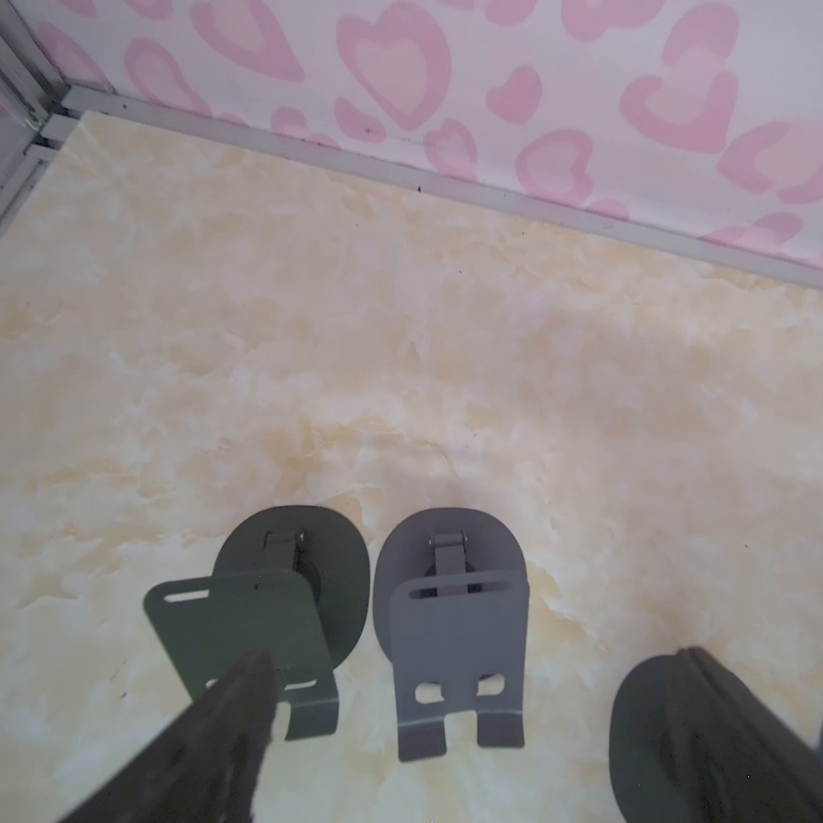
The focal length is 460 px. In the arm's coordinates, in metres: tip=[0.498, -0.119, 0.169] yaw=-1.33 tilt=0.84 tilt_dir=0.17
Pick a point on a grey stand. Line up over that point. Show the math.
Grey stand: pixel (450, 598)
Where the gripper would land: (448, 640)
Gap right in the image ≈ 0.001 m
Gap up in the image ≈ 0.015 m
Image right, in the arm's axes = (cos(yaw), sin(yaw)) = (cos(-1.33), sin(-1.33)) = (0.238, -0.971)
Image up, in the arm's axes = (-sin(yaw), cos(yaw)) = (0.971, 0.238)
Move = gap right · image right + gap up · image up = 0.001 · (0.238, -0.971) + 0.015 · (0.971, 0.238) = (0.015, 0.003) m
Target = tip + move = (0.498, -0.119) + (0.015, 0.003) = (0.513, -0.116) m
Distance to move = √(0.015² + 0.003²) = 0.015 m
Lined up before the move (within 0.02 m)? 0.015 < 0.02, so yes
